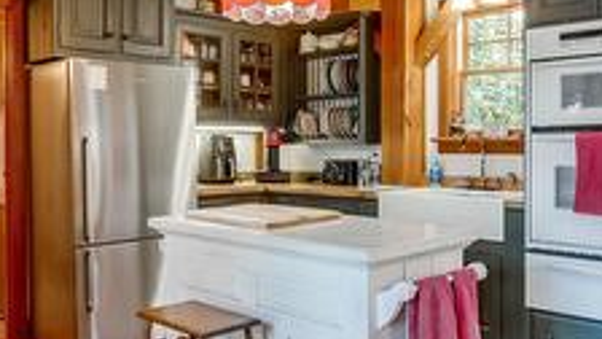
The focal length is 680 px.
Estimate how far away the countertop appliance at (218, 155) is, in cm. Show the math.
Edges: (218, 133), (218, 183)
Physical size: about 37.9 cm
Size in the image = 183 - 133 = 50 px
Distance = focal length * physical size / size in the image = 680 * 37.9 / 50 = 515.4 cm
